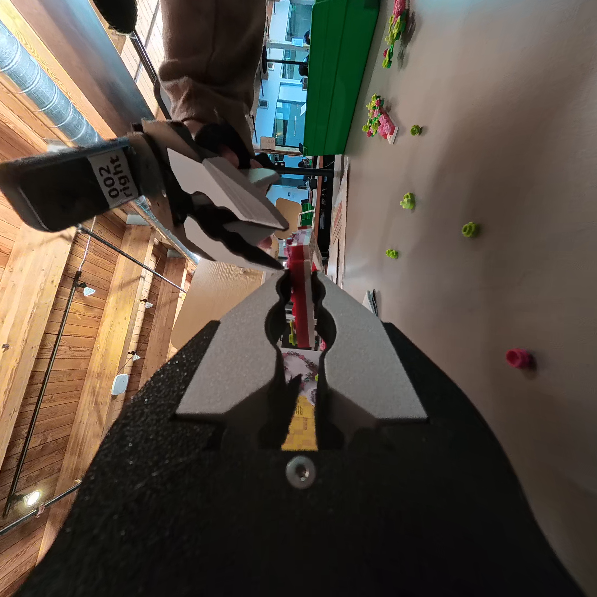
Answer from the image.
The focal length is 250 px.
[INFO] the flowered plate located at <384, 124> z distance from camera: 10.7in
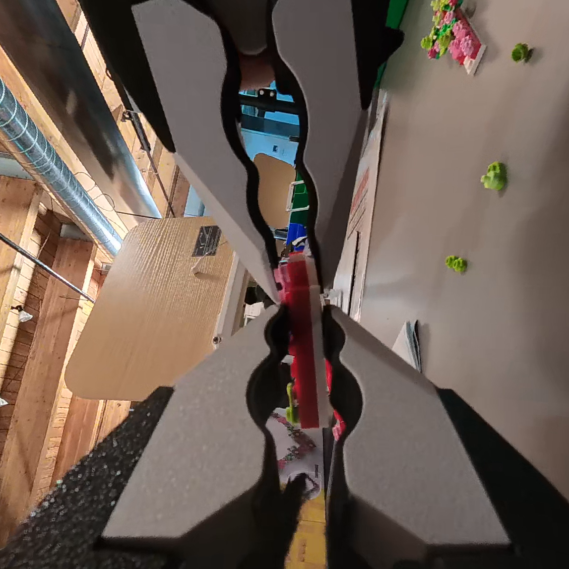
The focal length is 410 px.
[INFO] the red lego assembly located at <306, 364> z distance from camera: 5.2in
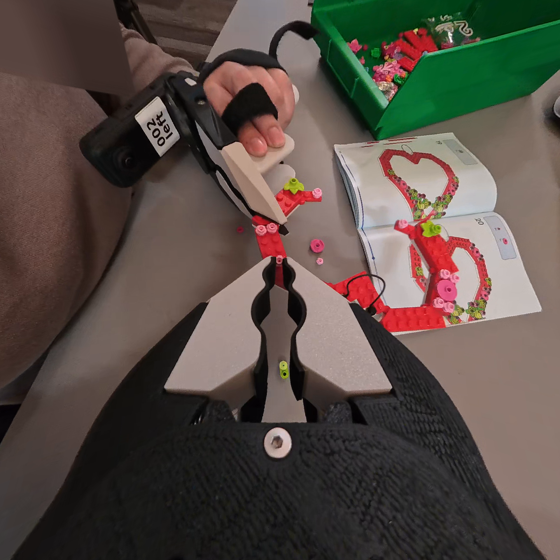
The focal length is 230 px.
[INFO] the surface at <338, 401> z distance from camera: 2.5in
